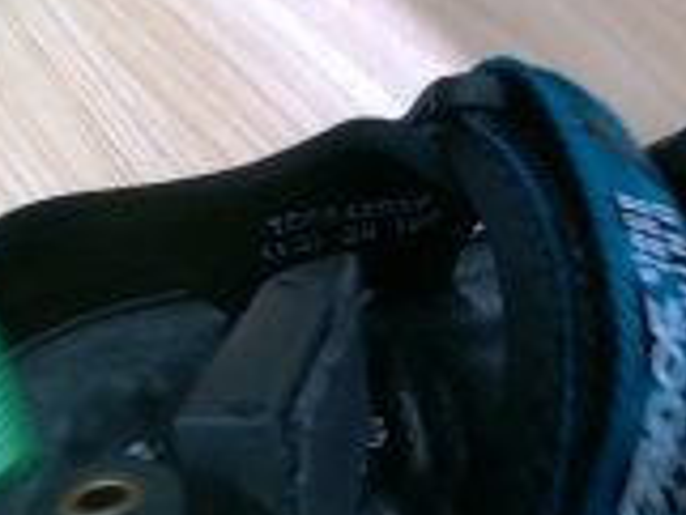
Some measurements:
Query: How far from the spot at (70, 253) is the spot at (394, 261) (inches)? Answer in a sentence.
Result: The distance from the spot at (394, 261) to the spot at (70, 253) is 1.6 inches.
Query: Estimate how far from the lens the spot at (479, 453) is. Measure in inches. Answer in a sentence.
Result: The estimated depth of the spot at (479, 453) from the camera is 4.0 inches.
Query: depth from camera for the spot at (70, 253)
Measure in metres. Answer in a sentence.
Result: The spot at (70, 253) is at a depth of 0.125 metres.
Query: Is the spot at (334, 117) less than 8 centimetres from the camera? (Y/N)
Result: N
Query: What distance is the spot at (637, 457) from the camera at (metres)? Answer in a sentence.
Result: Looking through the camera, the spot at (637, 457) is about 0.084 metres away.
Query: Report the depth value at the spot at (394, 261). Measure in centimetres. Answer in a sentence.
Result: Along the camera's viewing axis, the spot at (394, 261) is 12.2 centimetres out.
